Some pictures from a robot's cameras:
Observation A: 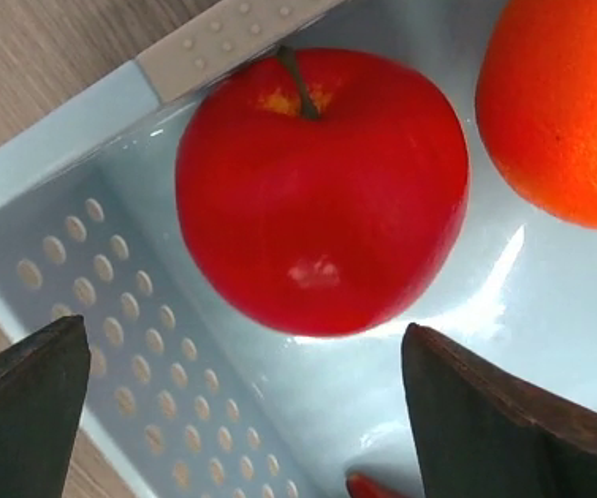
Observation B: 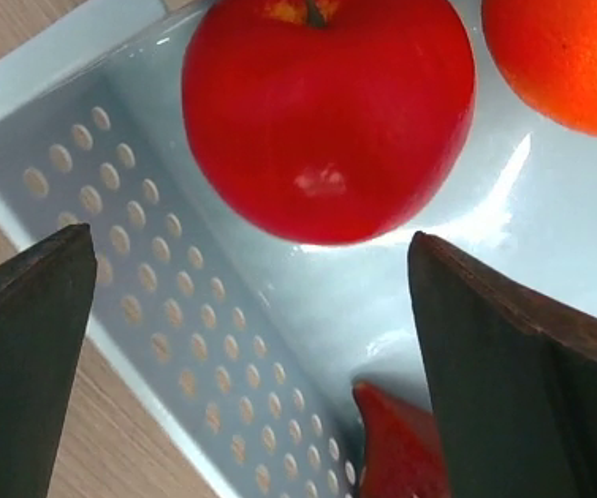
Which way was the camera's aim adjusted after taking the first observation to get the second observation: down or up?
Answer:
down
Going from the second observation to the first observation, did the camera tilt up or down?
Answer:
up
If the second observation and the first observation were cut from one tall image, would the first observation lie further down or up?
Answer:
up
